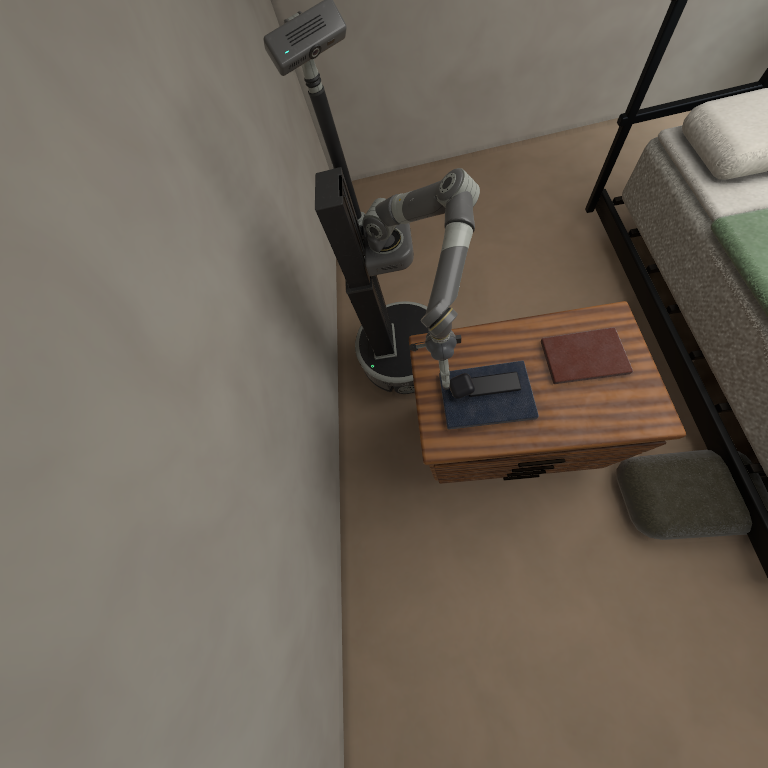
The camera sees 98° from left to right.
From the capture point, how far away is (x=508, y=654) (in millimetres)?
1627

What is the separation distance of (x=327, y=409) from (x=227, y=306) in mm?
1027

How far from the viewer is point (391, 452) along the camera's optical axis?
2.122 m

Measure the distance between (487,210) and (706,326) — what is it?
5.748 feet

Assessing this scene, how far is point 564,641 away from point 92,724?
1838mm

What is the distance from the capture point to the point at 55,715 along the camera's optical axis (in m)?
0.535

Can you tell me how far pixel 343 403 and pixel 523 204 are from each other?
2.167 meters

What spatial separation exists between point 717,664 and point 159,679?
7.200ft

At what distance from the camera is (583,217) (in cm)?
254.1

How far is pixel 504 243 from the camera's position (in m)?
2.587

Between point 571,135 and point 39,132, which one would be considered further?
point 571,135

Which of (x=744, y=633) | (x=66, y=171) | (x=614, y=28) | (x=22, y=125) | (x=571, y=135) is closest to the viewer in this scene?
(x=22, y=125)

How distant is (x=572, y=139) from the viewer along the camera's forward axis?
113.28 inches

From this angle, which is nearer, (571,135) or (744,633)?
(744,633)

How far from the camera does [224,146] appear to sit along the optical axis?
130.1cm

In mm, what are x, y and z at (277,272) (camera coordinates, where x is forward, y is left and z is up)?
(1626, 521, 545)

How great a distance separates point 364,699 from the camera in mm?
1666

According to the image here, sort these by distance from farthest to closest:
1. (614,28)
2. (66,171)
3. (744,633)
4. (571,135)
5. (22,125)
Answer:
(571,135) → (614,28) → (744,633) → (66,171) → (22,125)

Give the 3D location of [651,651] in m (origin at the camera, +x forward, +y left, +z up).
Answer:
(1.534, -1.235, -1.235)

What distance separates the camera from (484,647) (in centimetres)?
165.5

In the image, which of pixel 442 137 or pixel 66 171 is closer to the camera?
pixel 66 171

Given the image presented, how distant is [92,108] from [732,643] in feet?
9.689

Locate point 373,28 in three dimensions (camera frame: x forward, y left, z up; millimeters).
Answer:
(2256, 71, 2412)
